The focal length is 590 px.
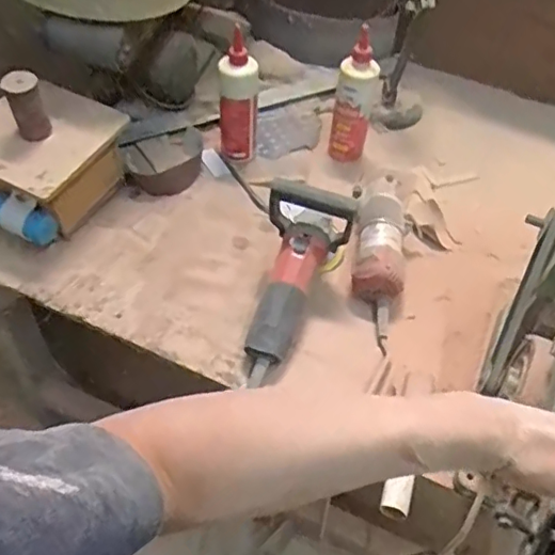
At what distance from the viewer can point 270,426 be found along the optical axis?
1.192ft

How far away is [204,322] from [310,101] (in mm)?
556

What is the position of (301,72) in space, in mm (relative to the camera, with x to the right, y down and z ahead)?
(49, -423, 1224)

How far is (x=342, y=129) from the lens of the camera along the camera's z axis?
1.03 metres

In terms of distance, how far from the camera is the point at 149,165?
1045mm

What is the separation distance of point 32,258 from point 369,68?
612 millimetres

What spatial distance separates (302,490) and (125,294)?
575 millimetres

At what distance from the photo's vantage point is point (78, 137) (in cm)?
86.8

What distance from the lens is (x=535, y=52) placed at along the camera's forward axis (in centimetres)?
121.0

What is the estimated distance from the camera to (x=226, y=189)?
3.436 feet

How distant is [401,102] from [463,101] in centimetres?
15.1

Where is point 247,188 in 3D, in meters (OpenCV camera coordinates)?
(-0.054, -0.159, 1.060)

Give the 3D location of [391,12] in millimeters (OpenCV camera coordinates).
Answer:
(238, -556, 1246)

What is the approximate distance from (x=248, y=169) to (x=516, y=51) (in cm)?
62.2

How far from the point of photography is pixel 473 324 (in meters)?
0.88

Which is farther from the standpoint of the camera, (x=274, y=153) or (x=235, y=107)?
(x=274, y=153)

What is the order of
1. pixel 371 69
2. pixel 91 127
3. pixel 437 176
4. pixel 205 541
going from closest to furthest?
pixel 91 127
pixel 371 69
pixel 437 176
pixel 205 541

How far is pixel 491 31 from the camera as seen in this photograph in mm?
1210

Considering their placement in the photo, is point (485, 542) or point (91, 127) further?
point (485, 542)

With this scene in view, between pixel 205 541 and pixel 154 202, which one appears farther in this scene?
pixel 205 541

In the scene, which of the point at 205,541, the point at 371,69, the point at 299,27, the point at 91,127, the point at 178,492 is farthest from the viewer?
the point at 205,541

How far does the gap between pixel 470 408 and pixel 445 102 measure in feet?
3.18

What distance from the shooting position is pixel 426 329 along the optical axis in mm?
867
